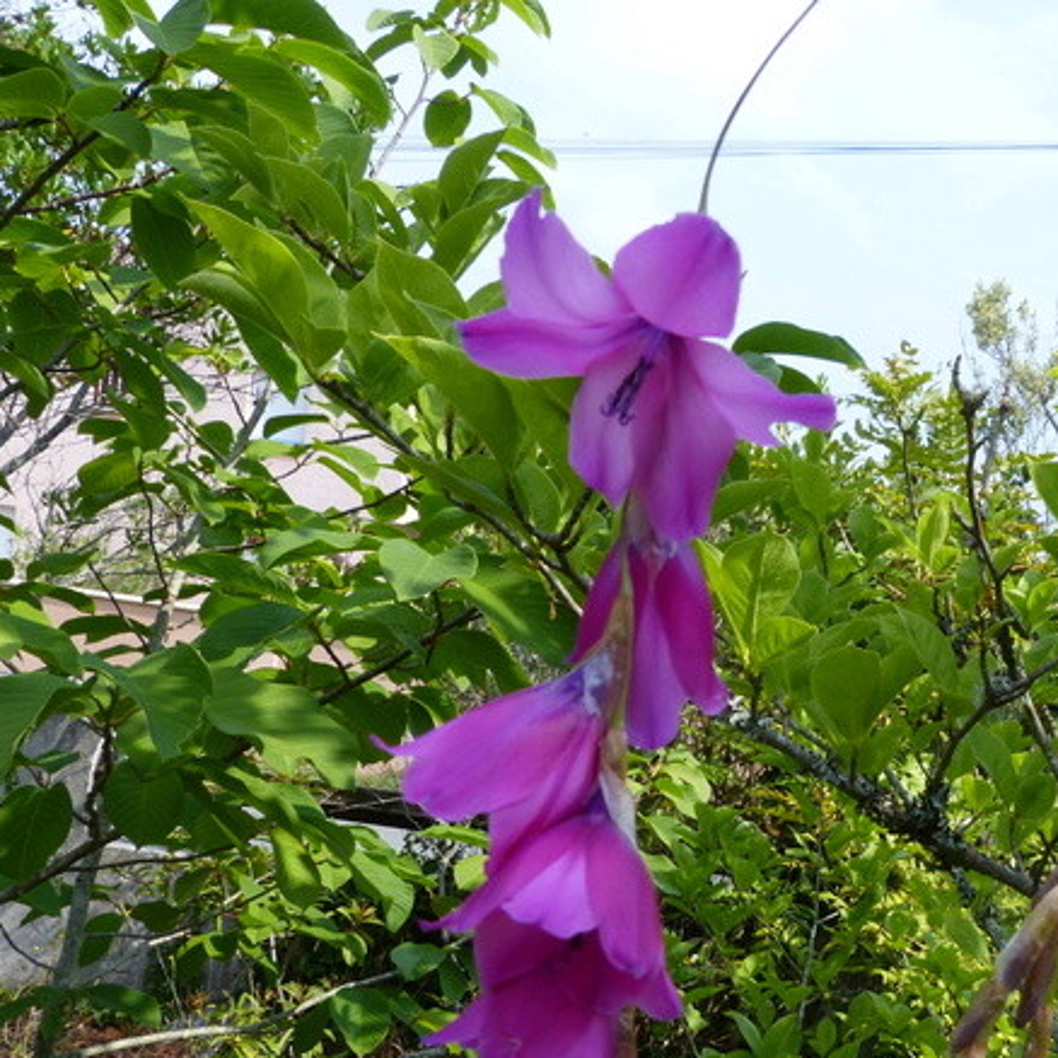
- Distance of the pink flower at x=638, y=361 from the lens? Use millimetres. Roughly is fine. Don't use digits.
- Three hundred millimetres
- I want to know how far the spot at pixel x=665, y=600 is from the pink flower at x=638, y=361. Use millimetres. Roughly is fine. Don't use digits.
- Thirty-six millimetres
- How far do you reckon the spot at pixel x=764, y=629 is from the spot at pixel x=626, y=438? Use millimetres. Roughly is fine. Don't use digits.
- Three hundred fifty-eight millimetres
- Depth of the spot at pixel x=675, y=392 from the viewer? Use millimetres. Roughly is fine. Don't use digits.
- Two hundred ninety-four millimetres
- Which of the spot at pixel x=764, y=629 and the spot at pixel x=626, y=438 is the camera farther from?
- The spot at pixel x=764, y=629
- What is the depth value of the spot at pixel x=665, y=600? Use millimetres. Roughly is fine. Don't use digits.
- Three hundred millimetres
